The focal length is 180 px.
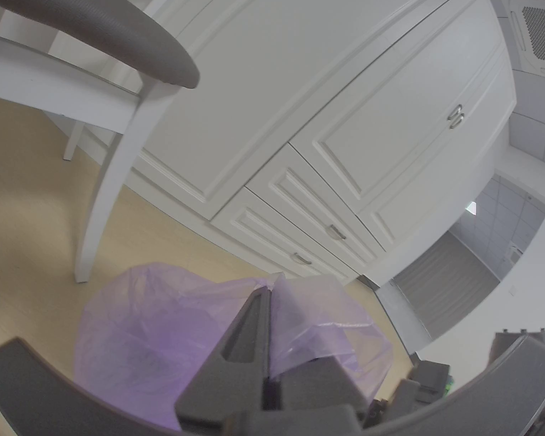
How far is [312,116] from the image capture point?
450mm

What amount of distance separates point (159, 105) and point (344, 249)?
810mm

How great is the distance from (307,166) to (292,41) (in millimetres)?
348

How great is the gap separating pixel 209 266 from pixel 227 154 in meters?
0.364

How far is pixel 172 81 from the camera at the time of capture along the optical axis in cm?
11.2

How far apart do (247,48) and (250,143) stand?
0.813 ft

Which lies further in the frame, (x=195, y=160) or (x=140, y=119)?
(x=195, y=160)

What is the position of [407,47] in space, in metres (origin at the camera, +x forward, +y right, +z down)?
(0.337, 0.421, -0.501)

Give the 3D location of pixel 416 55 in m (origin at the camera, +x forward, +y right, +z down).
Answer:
(0.349, 0.461, -0.494)

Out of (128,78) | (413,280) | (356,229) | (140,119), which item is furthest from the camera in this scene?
(413,280)

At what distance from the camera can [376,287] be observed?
224.2 centimetres

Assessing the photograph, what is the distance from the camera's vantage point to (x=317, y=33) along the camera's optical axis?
31.9 cm

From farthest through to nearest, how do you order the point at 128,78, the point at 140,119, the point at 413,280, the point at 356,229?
the point at 413,280 > the point at 356,229 > the point at 128,78 > the point at 140,119

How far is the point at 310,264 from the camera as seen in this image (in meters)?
0.807

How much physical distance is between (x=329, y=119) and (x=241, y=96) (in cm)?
24.7

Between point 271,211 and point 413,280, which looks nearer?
point 271,211

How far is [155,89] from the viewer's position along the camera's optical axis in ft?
0.398

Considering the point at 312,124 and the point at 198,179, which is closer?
the point at 312,124

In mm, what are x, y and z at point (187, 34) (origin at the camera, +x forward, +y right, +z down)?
(283, -203, -427)

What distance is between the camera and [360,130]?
1.604 feet

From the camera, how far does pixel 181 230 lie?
59.6cm

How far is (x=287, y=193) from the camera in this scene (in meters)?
0.581

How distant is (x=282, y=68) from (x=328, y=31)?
165 mm
